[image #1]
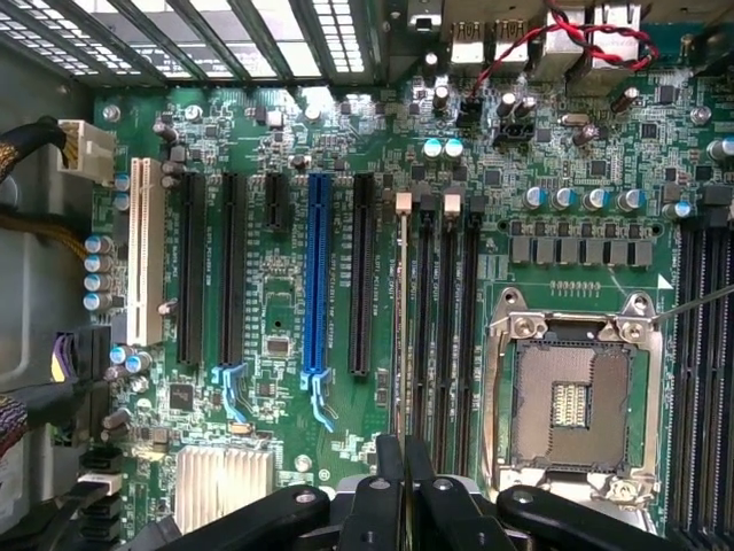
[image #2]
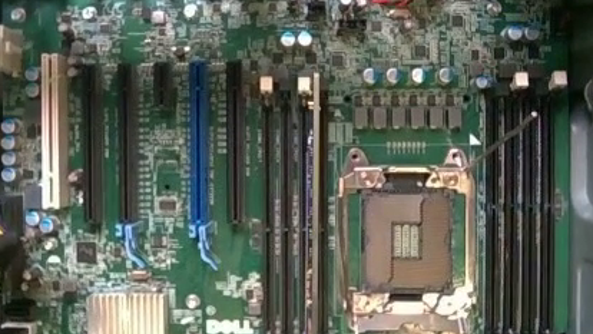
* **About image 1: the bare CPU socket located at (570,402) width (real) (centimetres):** 5
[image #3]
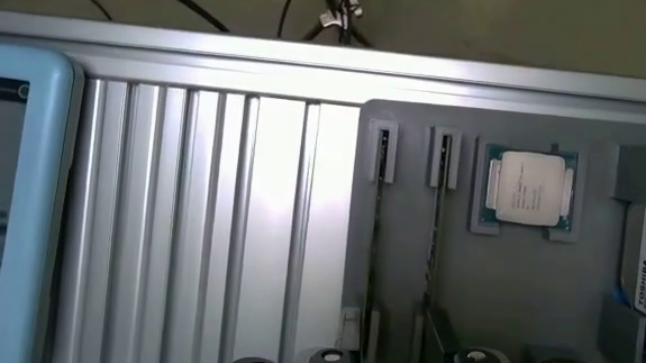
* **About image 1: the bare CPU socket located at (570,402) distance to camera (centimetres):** 20
